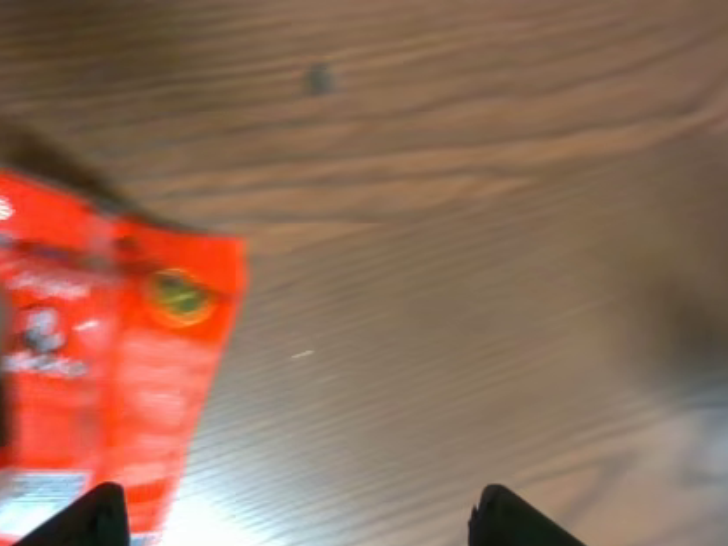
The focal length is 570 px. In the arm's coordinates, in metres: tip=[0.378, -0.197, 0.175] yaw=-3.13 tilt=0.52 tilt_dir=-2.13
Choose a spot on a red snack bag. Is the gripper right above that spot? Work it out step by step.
Red snack bag: at (123, 288)
Going straight down, the gripper lands at: (189, 386)
Error right in the image ≈ -0.027 m
Error up in the image ≈ 0.040 m
Image right, in the arm's axes = (cos(yaw), sin(yaw)) = (cos(-3.13), sin(-3.13)) = (-1.000, -0.012)
Image up, in the arm's axes = (-sin(yaw), cos(yaw)) = (0.012, -1.000)
Move = error right · image right + error up · image up = -0.027 · (-1.000, -0.012) + 0.040 · (0.012, -1.000) = (0.027, -0.040) m
Goal = tip + move = (0.378, -0.197) + (0.027, -0.040) = (0.405, -0.237) m
Length of the move = √(0.027² + (-0.040)²) = 0.048 m
Lined up (within 0.02 m)? 0.048 ≥ 0.02, so no
